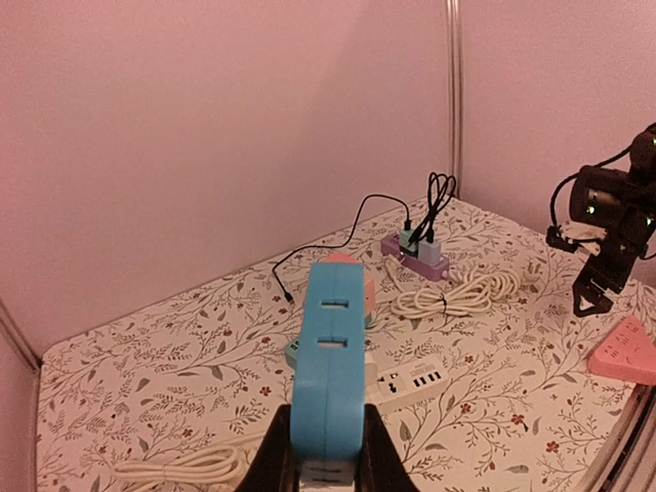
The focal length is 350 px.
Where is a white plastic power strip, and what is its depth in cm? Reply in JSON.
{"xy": [415, 381], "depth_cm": 41.9}
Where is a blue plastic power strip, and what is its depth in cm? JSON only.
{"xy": [326, 429], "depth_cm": 7.0}
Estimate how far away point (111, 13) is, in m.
0.419
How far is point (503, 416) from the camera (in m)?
0.374
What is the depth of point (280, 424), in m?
0.080
